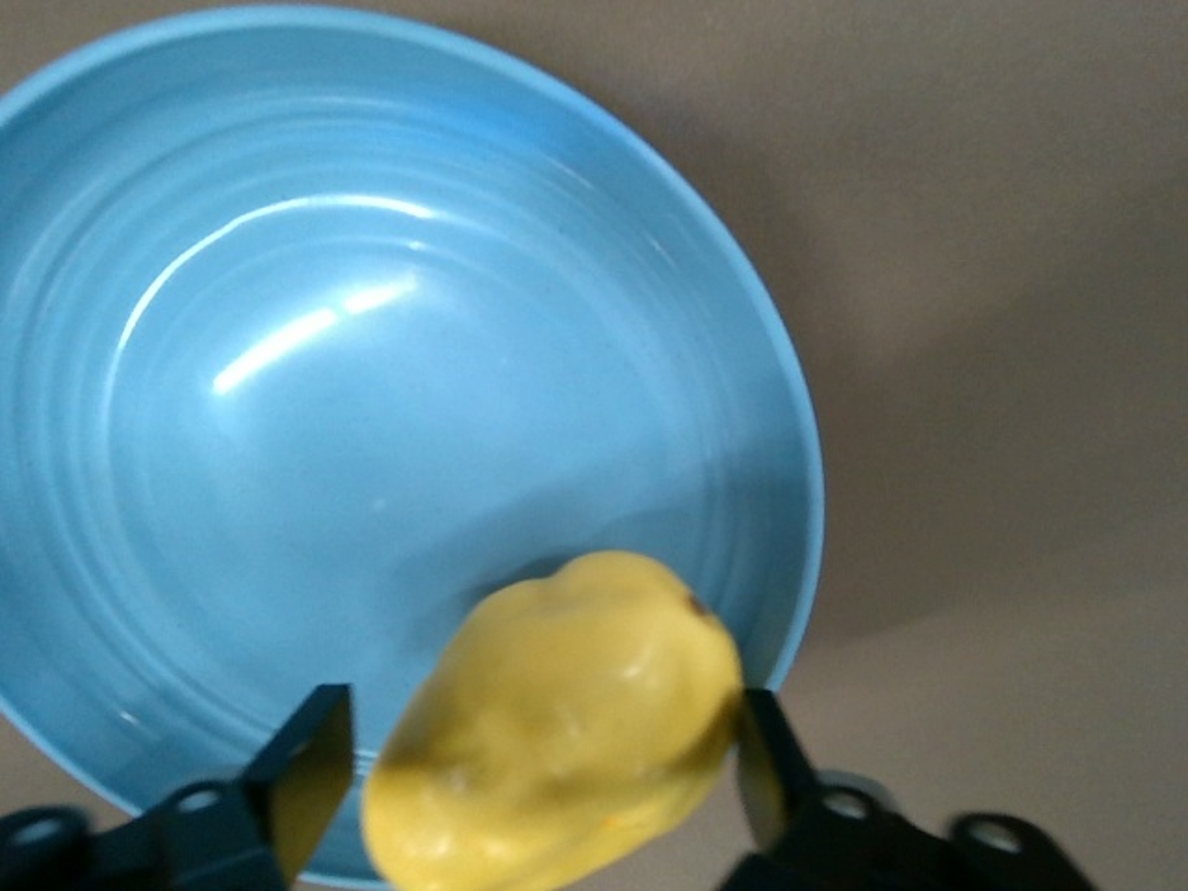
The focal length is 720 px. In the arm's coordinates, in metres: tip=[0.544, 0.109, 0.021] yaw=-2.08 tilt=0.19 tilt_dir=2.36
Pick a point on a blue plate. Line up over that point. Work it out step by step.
Blue plate: pixel (377, 335)
Spot straight below the gripper: (551, 709)
Error right in the image ≈ -0.038 m
Error up in the image ≈ 0.083 m
Image right, in the arm's axes = (cos(yaw), sin(yaw)) = (cos(-2.08), sin(-2.08)) = (-0.487, -0.873)
Image up, in the arm's axes = (-sin(yaw), cos(yaw)) = (0.873, -0.487)
Move = error right · image right + error up · image up = -0.038 · (-0.487, -0.873) + 0.083 · (0.873, -0.487) = (0.091, -0.007) m
Goal = tip + move = (0.544, 0.109) + (0.091, -0.007) = (0.635, 0.102) m
Distance to move = √(0.091² + (-0.007)²) = 0.091 m
Lined up to begin with (within 0.02 m)? 0.091 ≥ 0.02, so no
